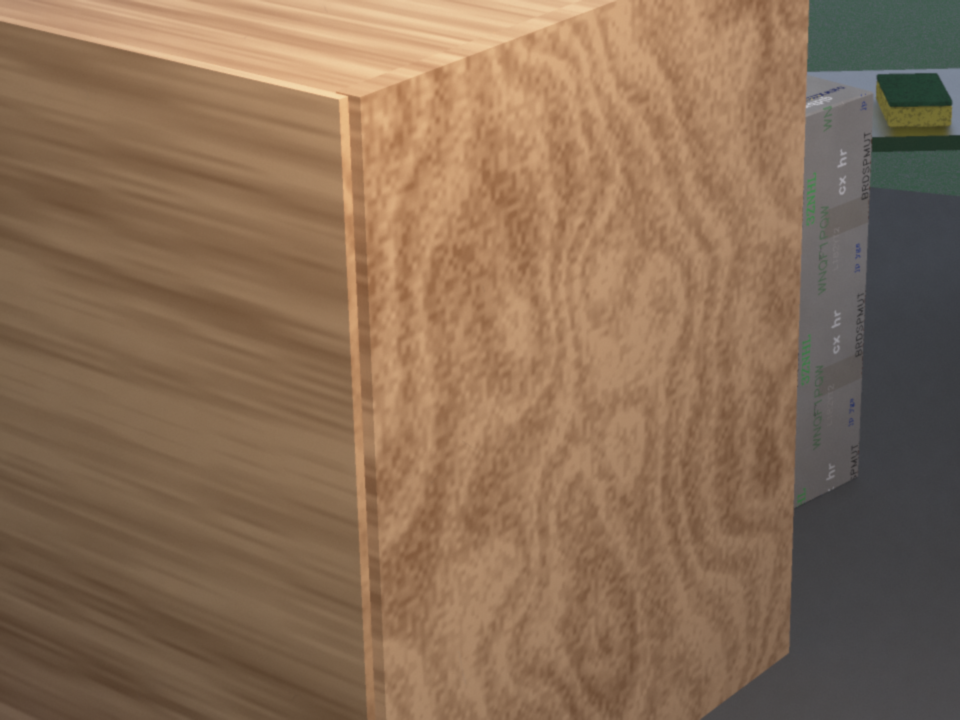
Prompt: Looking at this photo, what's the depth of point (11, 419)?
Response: I'd estimate 80.3 cm.

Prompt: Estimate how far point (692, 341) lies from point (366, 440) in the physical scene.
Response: Somewhere around 15.8 cm.

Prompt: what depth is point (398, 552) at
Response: It's roughly 72.6 cm from the lens.

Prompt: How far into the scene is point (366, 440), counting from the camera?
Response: Estimated at 70.7 cm.

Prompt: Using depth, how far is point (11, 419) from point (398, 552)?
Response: They're about 15.1 cm apart.

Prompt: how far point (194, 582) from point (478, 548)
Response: Looks like 8.8 cm.

